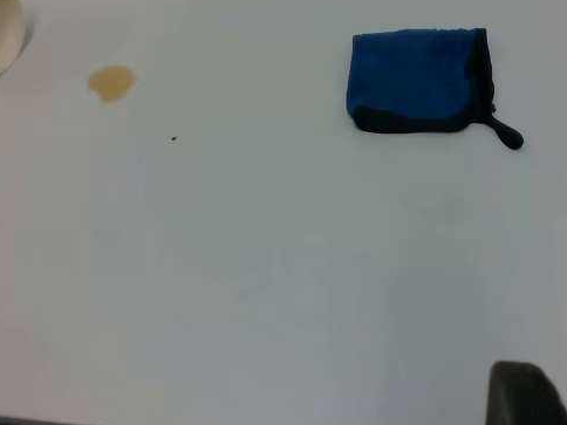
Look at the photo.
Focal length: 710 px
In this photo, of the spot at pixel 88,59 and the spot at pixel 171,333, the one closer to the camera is the spot at pixel 171,333.
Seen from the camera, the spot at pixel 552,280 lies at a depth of 51.7 cm.
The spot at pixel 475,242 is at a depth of 53.7 cm.
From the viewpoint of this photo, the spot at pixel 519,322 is 50.0 cm away.
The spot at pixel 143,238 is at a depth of 55.4 cm.
